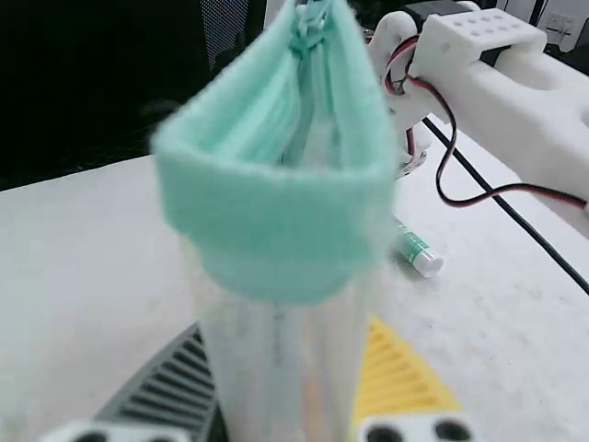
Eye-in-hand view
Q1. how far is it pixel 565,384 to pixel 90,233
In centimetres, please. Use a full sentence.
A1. The estimated distance from pixel 90,233 to pixel 565,384 is 37.4 centimetres.

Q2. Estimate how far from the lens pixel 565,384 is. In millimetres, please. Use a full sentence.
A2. From the lens, pixel 565,384 is about 258 millimetres away.

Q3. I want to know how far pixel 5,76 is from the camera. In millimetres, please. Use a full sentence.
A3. The depth of pixel 5,76 is 487 millimetres.

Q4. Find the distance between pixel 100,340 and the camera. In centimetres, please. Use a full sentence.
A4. From the lens, pixel 100,340 is about 28.2 centimetres away.

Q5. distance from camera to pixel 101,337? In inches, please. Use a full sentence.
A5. The camera is separated from pixel 101,337 by 11.2 inches.

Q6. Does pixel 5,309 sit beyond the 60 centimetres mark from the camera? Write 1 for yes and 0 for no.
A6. 0

